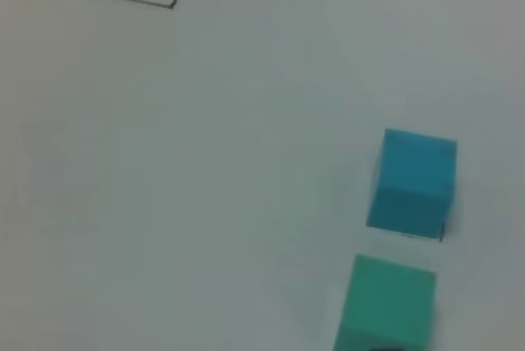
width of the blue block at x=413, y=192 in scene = 0.04m
